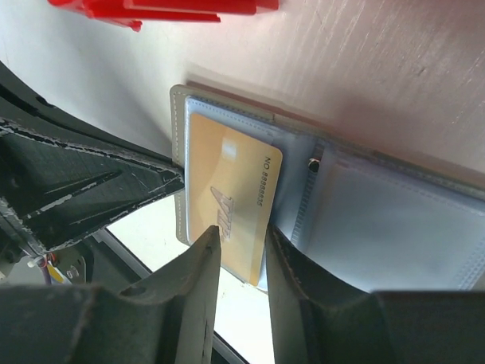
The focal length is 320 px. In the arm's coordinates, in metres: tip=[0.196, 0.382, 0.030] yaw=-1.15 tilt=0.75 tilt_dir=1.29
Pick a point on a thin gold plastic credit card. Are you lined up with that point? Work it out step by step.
Thin gold plastic credit card: at (230, 191)
Going straight down, the gripper lands at: (255, 216)
Gap right in the picture ≈ -0.017 m
Gap up in the picture ≈ 0.010 m
Picture right, in the arm's axes = (cos(yaw), sin(yaw)) = (cos(-1.15), sin(-1.15)) = (0.408, -0.913)
Picture up, in the arm's axes = (-sin(yaw), cos(yaw)) = (0.913, 0.408)
Move = gap right × picture right + gap up × picture up = -0.017 × (0.408, -0.913) + 0.010 × (0.913, 0.408) = (0.002, 0.020) m
Goal = tip + move = (0.196, 0.382) + (0.002, 0.020) = (0.198, 0.402) m
Distance to move = √(0.002² + 0.020²) = 0.02010 m
Lined up (within 0.02 m)? 0.02010 ≥ 0.02, so no
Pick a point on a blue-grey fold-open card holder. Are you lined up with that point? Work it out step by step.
Blue-grey fold-open card holder: at (388, 222)
Going straight down, the gripper lands at: (255, 216)
Gap right in the picture ≈ 0.061 m
Gap up in the picture ≈ 0.016 m
Picture right, in the arm's axes = (cos(yaw), sin(yaw)) = (cos(-1.15), sin(-1.15)) = (0.408, -0.913)
Picture up, in the arm's axes = (-sin(yaw), cos(yaw)) = (0.913, 0.408)
Move = gap right × picture right + gap up × picture up = 0.061 × (0.408, -0.913) + 0.016 × (0.913, 0.408) = (0.039, -0.049) m
Goal = tip + move = (0.196, 0.382) + (0.039, -0.049) = (0.235, 0.333) m
Distance to move = √(0.039² + (-0.049)²) = 0.063 m
Lined up (within 0.02 m)? 0.063 ≥ 0.02, so no
